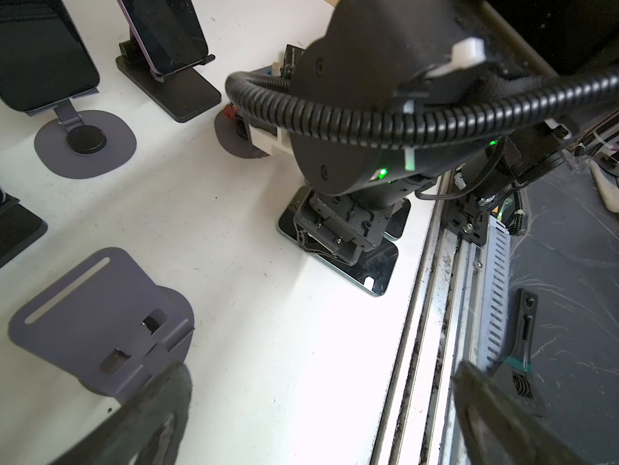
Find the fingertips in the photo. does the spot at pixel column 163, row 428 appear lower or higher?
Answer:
lower
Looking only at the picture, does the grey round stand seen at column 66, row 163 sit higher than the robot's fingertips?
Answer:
yes
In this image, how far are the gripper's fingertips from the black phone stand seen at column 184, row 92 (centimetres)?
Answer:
36.9
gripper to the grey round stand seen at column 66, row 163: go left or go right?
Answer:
left
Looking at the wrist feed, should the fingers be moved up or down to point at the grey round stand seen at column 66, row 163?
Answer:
up
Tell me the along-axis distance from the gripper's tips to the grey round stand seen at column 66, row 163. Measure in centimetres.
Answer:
20.7
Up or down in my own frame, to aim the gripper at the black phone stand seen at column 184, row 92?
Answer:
up
